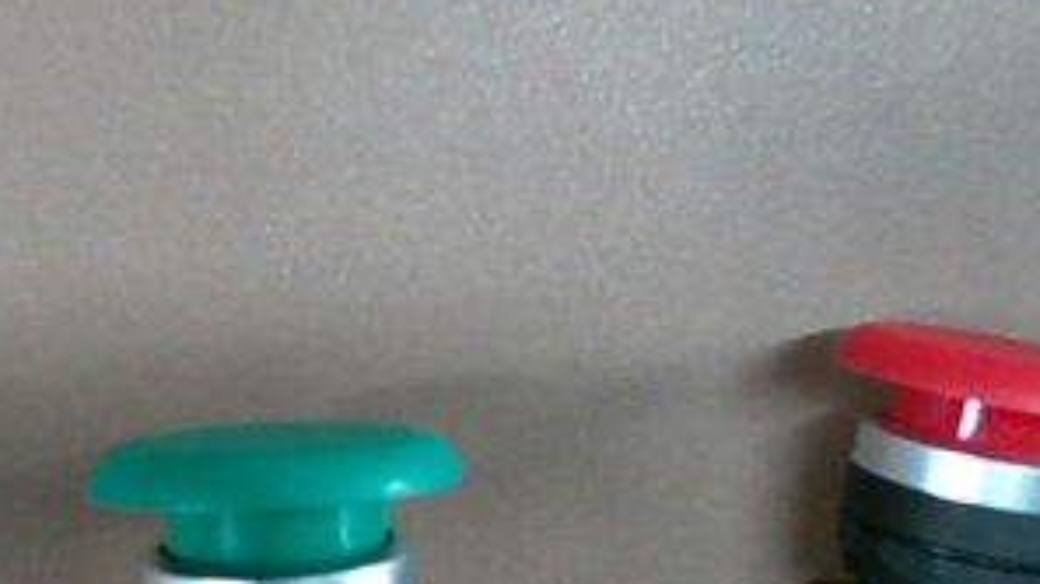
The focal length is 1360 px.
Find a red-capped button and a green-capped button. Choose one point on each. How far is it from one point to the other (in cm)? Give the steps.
Red-capped button: at (1013, 400), depth ≈ 15.2 cm
Green-capped button: at (264, 498), depth ≈ 13.5 cm
Gap across the image ≈ 8.3 cm
Depth gap = 15.2 − 13.5 = 1.7 cm
Total distance = √(gap across the image² + depth gap²) = √(8.3² + 1.7²) = 8.5 cm
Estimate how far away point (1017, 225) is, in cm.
17.6
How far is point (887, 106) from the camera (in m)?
0.174
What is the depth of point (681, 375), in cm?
17.8
